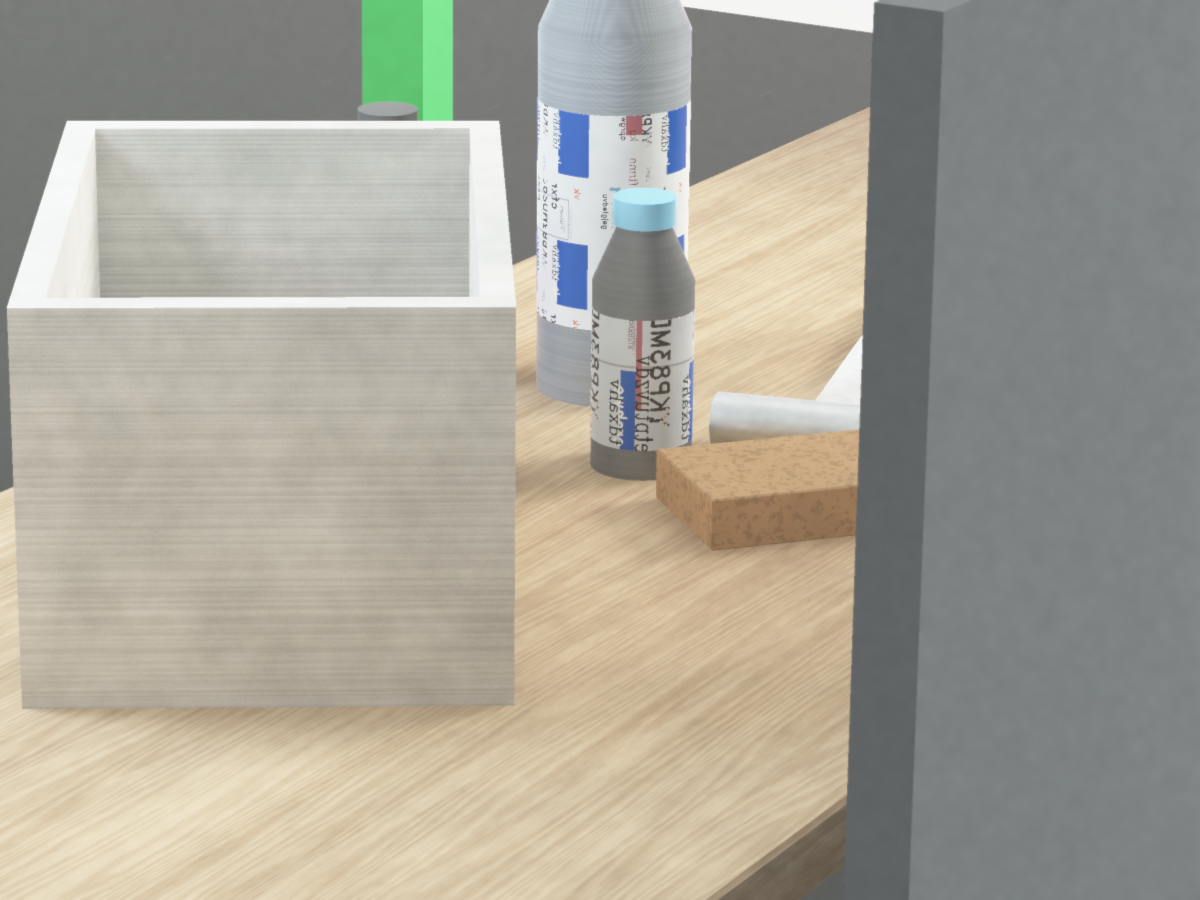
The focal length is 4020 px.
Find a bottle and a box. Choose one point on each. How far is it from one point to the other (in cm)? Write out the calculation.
Bottle: pixel (641, 339), depth ≈ 188.5 cm
Box: pixel (763, 489), depth ≈ 182.3 cm
Gap in the image plane ≈ 8.9 cm
Depth gap = 188.5 − 182.3 = 6.2 cm
Distance = √(gap in the image plane² + depth gap²) = √(8.9² + 6.2²) = 10.8 cm
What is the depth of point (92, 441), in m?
1.597
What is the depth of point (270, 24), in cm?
688.1
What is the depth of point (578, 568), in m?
1.794
